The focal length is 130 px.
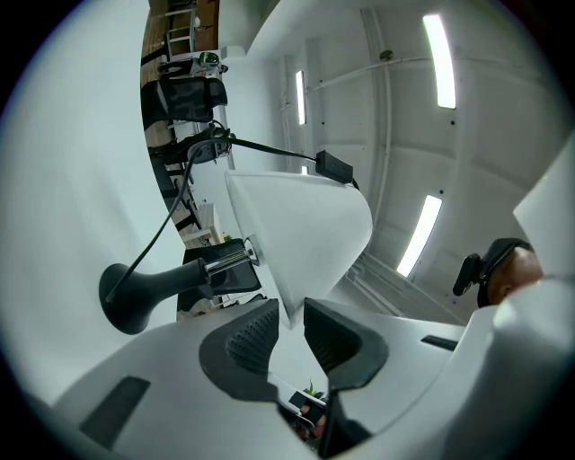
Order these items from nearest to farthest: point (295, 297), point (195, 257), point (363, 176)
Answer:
point (295, 297), point (195, 257), point (363, 176)

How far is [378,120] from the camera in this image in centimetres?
169.8

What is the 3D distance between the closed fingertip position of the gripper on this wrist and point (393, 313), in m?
2.755

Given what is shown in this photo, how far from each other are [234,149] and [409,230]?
14.526 feet

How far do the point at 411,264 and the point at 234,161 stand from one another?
4.395 metres

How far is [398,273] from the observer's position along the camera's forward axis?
1656 mm

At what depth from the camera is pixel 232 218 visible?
13.209 feet

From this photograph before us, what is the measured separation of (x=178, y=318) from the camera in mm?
1048

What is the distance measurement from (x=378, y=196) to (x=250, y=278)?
262.3cm

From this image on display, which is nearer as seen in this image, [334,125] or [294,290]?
[294,290]

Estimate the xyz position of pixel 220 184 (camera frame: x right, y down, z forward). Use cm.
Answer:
(-190.8, -128.3, 342.7)

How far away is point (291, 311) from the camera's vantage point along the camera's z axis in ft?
0.323

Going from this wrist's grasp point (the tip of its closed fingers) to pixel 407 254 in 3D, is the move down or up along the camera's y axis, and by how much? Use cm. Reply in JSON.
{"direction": "down", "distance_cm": 27.5}

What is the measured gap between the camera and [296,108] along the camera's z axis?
281.6 cm

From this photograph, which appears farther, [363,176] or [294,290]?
[363,176]

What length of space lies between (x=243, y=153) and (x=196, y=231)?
2.984m

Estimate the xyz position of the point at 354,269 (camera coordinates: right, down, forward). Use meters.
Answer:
(1.355, 0.820, 2.598)

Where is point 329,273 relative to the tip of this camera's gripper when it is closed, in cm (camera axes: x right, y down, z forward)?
(2.9, -1.3, 1.0)

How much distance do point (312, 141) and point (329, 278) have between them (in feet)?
12.048

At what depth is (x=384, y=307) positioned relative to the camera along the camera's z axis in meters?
1.924

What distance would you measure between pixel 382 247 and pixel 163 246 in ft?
10.860

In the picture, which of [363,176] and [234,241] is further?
[363,176]

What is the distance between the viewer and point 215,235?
1.409 meters

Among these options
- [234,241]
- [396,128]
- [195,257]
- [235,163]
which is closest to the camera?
[195,257]

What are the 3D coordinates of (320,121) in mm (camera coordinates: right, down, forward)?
(756, -2657, 2731)

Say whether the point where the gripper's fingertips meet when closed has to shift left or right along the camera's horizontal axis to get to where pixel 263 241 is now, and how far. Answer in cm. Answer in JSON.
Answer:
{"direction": "left", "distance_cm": 2.7}

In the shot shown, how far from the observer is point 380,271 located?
2.417m
